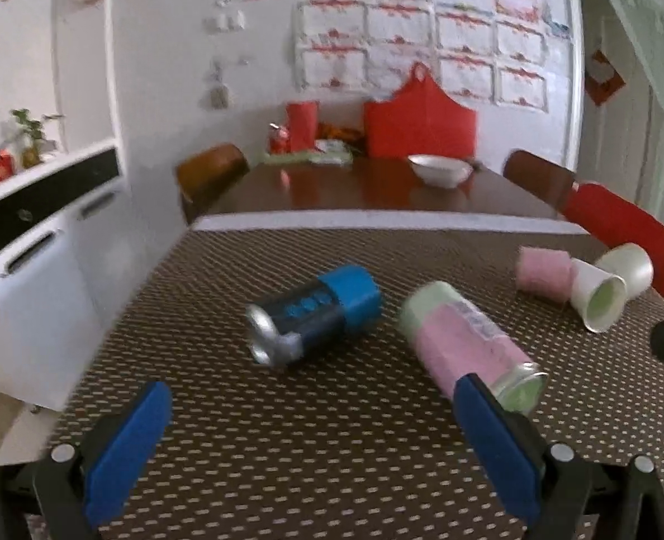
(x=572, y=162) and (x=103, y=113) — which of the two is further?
(x=572, y=162)

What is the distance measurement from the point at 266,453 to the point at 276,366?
7.4 cm

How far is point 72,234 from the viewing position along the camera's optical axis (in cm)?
102.1

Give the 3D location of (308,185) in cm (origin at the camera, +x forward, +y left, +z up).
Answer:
(84.5, 5.7, 21.3)

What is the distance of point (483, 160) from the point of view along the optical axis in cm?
138.2

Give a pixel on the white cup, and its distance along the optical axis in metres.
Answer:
(595, 293), 0.341 metres

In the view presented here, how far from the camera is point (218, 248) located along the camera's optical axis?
0.527 metres

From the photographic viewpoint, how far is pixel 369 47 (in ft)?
3.827

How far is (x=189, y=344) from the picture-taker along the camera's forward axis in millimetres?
326

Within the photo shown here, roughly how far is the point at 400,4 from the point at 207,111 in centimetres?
93.0

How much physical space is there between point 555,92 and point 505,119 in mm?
334

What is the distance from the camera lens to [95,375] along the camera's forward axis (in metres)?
0.272

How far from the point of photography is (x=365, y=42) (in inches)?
45.50

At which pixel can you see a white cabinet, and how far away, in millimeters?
(29, 242), 787 millimeters

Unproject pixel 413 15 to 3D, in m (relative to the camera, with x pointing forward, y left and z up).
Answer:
(1.090, -0.350, 1.036)

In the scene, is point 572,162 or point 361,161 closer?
point 361,161

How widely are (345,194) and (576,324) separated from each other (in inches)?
21.80

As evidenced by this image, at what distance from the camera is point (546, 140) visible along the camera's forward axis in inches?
52.01

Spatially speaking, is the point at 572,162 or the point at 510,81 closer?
the point at 510,81
